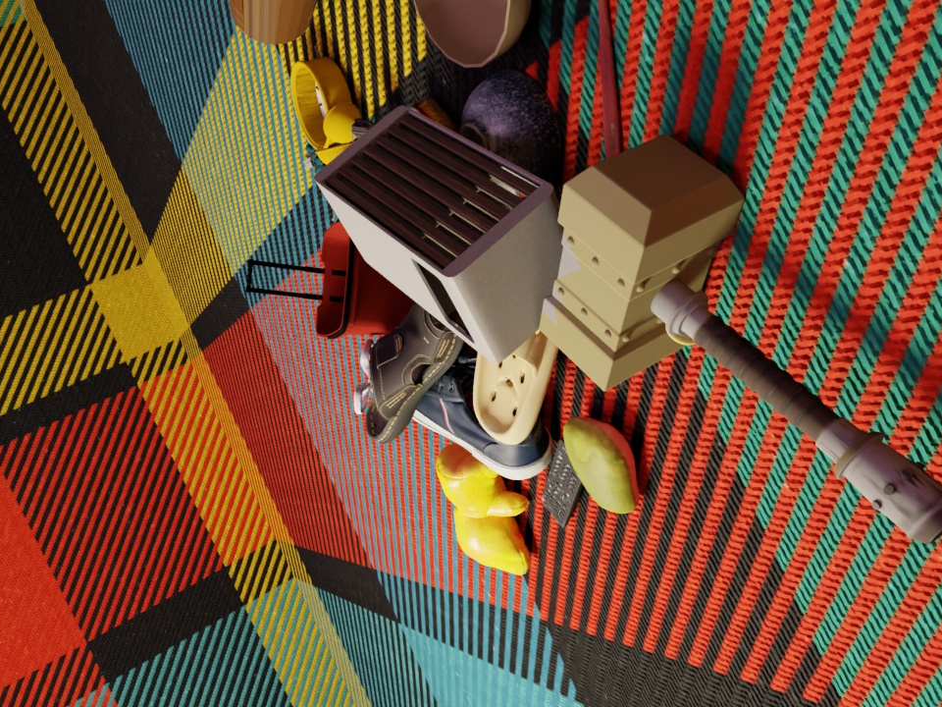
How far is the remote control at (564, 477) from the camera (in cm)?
104.6
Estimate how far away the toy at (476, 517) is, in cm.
121.6
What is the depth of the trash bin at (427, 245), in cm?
82.0
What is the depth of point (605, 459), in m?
0.91
